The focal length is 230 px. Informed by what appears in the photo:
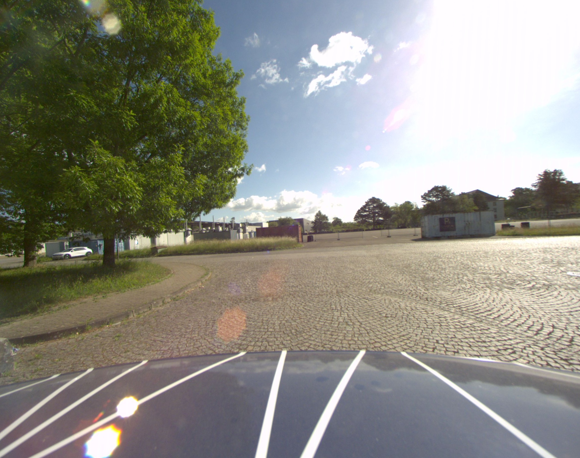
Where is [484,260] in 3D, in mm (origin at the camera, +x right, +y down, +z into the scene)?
(8254, 1366, 10081)

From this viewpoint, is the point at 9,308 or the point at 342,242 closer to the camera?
the point at 9,308

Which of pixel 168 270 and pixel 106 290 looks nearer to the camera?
pixel 106 290

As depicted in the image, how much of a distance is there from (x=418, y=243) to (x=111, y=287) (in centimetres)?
2292

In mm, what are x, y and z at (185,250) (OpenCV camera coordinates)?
(-12301, 2481, 26822)

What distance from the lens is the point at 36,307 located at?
5132 mm

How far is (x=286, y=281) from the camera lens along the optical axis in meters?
8.39

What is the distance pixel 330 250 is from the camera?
1955 cm

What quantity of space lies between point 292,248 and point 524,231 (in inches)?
877

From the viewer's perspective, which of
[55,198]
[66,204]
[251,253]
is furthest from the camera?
[251,253]

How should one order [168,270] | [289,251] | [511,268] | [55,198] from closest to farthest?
1. [55,198]
2. [511,268]
3. [168,270]
4. [289,251]

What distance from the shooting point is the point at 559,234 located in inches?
784

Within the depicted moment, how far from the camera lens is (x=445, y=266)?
371 inches

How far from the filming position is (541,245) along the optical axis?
14104 millimetres

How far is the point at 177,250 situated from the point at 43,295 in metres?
22.5

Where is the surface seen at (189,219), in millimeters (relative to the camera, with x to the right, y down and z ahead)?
(-6101, -529, 13875)

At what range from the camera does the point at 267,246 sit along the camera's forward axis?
81.1ft

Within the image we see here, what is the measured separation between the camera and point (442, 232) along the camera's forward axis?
2509cm

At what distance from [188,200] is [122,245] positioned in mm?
2831

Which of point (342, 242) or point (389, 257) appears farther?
point (342, 242)

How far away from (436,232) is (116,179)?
28.1 meters

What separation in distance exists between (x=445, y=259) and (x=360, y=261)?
12.3ft

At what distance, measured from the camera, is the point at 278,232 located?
32.0m
